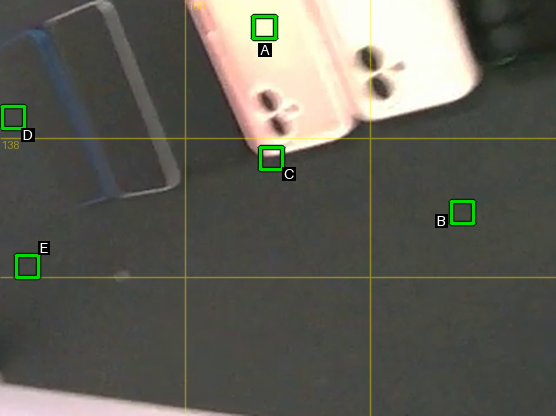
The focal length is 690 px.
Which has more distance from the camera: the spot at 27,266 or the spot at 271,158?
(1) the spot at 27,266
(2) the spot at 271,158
1
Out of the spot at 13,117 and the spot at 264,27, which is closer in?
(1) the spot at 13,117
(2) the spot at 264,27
2
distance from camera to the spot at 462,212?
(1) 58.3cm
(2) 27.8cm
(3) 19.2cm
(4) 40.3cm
4
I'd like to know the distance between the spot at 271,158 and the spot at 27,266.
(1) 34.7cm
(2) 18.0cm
1
